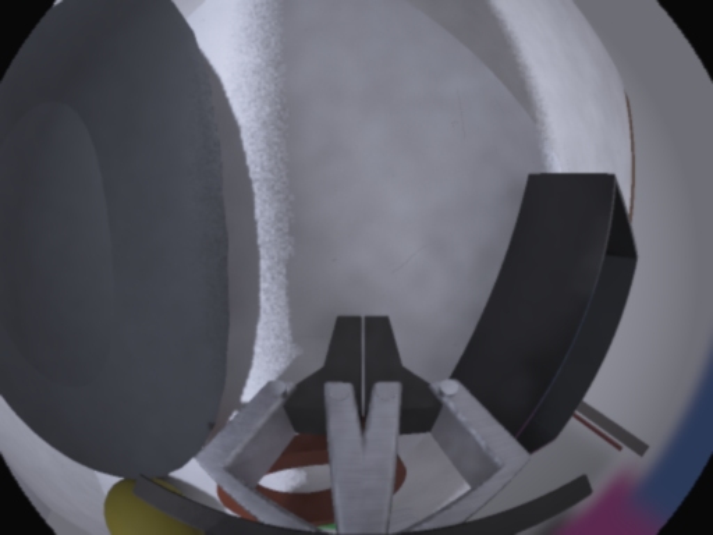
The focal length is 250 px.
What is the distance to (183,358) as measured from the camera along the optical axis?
0.201ft

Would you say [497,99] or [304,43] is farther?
[497,99]

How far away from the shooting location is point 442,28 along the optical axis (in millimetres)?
75

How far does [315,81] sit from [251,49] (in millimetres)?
29

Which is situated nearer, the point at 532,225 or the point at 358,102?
the point at 358,102

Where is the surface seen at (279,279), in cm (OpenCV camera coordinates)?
(-2.6, 0.4, 8.3)

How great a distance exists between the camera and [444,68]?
8.1cm

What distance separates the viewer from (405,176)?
3.44 inches

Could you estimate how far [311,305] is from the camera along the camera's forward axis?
0.09 meters

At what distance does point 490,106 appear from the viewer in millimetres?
91

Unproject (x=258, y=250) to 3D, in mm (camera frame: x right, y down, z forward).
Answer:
(-33, -6, 78)

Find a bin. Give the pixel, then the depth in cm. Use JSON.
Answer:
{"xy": [552, 305], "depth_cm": 8.0}

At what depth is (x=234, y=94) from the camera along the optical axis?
6.3 centimetres

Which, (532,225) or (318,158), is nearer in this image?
(318,158)

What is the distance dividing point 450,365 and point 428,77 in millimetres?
137

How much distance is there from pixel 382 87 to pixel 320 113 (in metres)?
0.03

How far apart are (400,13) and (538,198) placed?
0.11 metres

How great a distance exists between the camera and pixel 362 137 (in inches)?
3.13
